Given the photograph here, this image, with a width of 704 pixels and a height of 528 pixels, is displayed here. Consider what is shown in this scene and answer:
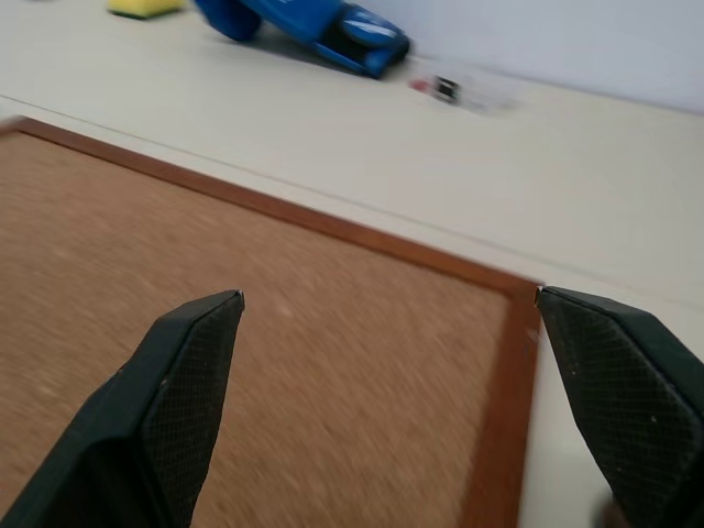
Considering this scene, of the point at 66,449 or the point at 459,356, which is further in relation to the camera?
the point at 459,356

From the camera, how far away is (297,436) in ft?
0.505

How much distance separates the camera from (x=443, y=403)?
169 millimetres

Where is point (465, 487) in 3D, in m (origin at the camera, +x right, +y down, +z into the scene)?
(0.040, 0.077, 0.145)

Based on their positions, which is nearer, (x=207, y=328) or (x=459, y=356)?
(x=207, y=328)

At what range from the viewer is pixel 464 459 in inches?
5.98

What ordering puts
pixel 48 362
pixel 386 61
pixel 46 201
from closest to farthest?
1. pixel 48 362
2. pixel 46 201
3. pixel 386 61

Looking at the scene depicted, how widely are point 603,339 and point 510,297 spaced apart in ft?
0.490

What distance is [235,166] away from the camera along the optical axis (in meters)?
0.326

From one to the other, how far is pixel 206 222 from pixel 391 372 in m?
0.139

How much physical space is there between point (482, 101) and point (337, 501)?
453 millimetres

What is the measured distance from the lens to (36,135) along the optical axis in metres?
0.315

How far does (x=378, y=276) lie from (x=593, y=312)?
0.147 m

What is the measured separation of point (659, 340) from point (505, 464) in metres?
0.103

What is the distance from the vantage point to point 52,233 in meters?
0.229

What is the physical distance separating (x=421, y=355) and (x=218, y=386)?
4.67 inches

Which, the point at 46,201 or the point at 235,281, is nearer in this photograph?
the point at 235,281

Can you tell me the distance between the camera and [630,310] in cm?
7.8

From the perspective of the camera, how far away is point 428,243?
27.1cm

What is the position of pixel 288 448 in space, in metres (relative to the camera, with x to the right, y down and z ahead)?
(-0.020, 0.065, 0.150)

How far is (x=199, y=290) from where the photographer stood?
0.205 meters

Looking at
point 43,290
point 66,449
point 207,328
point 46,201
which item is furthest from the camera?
point 46,201

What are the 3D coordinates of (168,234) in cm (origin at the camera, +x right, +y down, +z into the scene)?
(-9.8, -1.5, 23.7)
